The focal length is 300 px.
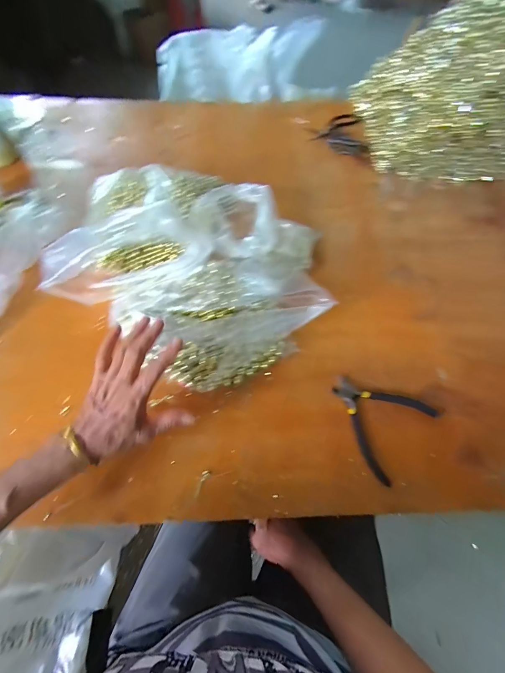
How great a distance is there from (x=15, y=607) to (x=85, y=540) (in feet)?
0.516

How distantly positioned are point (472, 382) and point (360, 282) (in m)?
0.230

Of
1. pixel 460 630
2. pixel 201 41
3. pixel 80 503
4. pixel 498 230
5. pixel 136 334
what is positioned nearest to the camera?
pixel 136 334

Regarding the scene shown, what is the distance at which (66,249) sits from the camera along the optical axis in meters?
0.420

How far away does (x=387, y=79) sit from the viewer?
68.4 cm

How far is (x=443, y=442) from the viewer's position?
41.7 cm

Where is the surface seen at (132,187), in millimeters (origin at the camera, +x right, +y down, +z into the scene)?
(-223, -278, 560)

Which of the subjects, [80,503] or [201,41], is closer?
[80,503]

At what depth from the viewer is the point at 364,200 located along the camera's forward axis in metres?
0.620

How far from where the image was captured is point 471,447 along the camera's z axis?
41.5 centimetres

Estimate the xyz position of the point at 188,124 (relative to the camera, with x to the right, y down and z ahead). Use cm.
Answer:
(-15.5, -51.6, 73.4)

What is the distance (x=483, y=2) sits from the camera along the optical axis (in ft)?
2.020

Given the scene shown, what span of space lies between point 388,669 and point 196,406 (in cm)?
34.8

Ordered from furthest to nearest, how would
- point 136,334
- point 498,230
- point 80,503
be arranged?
point 498,230, point 80,503, point 136,334

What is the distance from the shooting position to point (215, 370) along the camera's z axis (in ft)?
1.460

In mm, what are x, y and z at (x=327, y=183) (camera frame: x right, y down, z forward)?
(163, -331, 653)

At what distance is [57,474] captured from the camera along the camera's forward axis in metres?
0.308

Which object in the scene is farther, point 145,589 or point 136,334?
point 145,589

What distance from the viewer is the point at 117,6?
1.812m

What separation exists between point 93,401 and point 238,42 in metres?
1.431

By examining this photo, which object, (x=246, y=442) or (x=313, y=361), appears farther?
(x=313, y=361)

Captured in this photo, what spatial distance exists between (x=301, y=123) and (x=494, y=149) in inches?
16.00

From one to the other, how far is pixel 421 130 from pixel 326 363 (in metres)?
0.504
